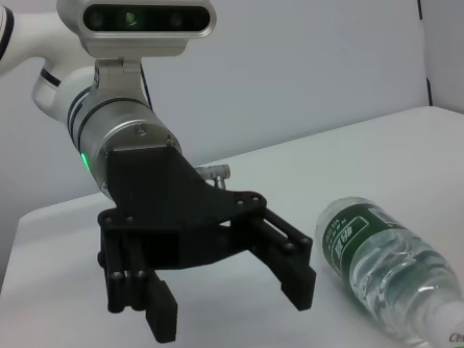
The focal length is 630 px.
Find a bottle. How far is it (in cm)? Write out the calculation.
Position in the image: (403, 280)
Edge pixels: (373, 315), (436, 251)
Size in pixels = √((436 − 373)² + (315 − 251)²) = 90 px
Real size ≈ 5.7 cm
Depth = focal length × real size ÷ size in pixels = 630 × 5.7 ÷ 90 = 39.9 cm
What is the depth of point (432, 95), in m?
0.923
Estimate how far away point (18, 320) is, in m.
0.536
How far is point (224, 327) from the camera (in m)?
0.459
